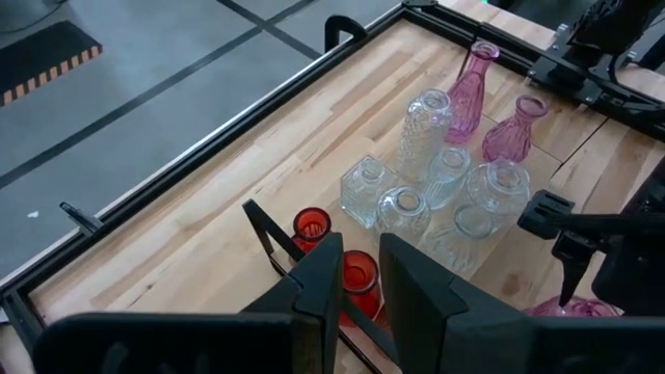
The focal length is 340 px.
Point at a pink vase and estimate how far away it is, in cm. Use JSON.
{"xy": [468, 89], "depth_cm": 44.8}
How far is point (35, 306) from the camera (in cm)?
43.5
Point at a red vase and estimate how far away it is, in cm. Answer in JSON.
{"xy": [361, 286], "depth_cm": 30.8}
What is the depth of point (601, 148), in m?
0.572
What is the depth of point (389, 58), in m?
0.697
